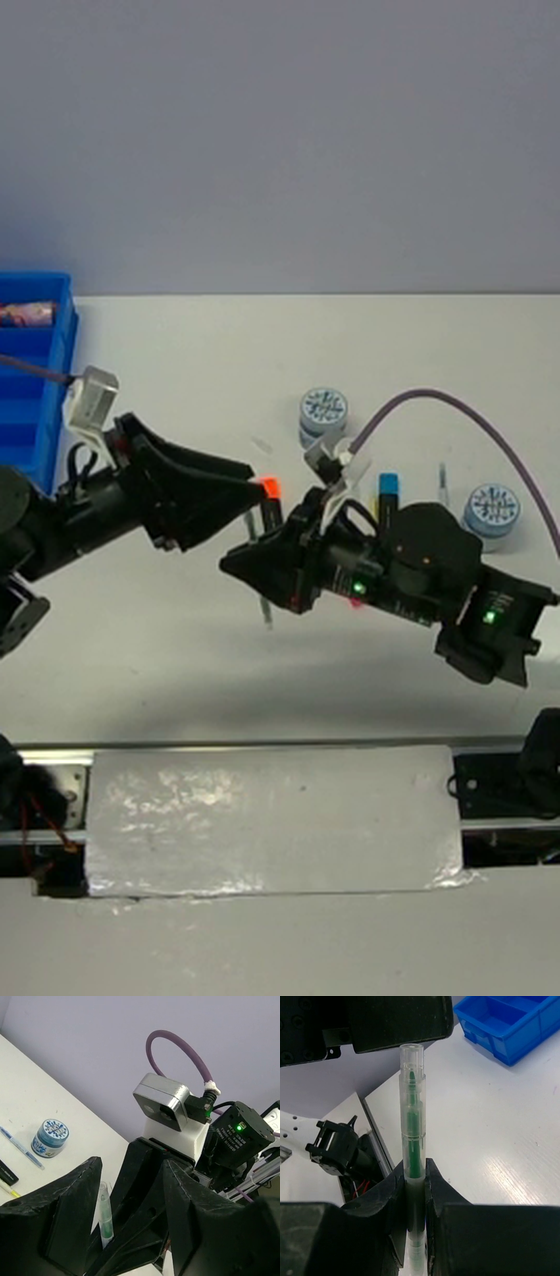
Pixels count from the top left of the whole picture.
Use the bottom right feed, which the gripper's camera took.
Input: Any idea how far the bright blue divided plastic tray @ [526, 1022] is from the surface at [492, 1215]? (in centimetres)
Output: 47.6
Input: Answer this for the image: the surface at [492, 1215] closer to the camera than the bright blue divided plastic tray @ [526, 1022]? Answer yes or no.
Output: Yes.
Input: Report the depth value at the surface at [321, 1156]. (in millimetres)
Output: 393
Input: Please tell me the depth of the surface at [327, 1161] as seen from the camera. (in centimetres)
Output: 40.3
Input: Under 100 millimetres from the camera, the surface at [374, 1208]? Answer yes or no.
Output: Yes.
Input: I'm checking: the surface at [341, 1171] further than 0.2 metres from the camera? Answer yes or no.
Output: Yes.
